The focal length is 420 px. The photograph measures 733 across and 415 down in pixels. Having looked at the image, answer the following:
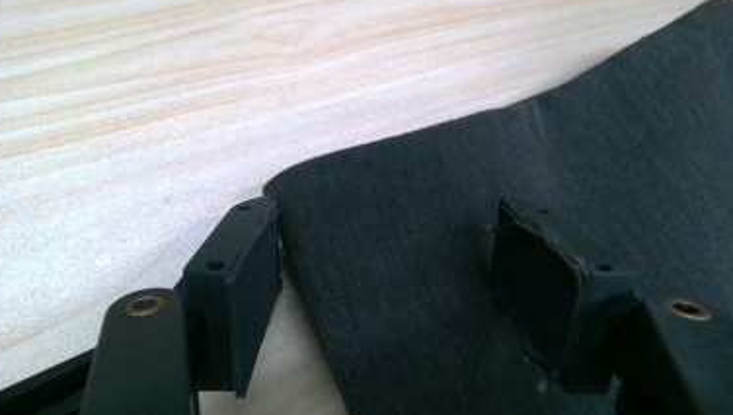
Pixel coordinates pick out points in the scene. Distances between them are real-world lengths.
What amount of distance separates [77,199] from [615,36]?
0.697ft

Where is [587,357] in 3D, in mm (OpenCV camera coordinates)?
(39, 26, 75)

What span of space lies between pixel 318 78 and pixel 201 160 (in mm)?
48

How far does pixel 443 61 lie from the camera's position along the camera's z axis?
0.511 ft

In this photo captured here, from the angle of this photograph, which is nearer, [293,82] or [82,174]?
[82,174]

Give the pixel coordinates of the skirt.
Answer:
[622,121]

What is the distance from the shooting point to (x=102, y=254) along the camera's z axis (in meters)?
0.10

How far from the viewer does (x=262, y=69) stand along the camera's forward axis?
0.445 ft

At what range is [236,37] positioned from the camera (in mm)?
139

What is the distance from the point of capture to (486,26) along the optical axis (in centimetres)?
17.0

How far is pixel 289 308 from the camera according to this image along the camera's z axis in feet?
0.29

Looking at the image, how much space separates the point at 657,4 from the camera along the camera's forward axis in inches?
8.08

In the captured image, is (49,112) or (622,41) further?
(622,41)

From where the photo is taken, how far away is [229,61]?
0.13m

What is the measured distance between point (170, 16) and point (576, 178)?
146 mm

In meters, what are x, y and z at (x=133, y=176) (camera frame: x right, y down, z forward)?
(-0.062, -0.008, 0.111)

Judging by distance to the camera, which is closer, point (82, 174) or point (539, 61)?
point (82, 174)
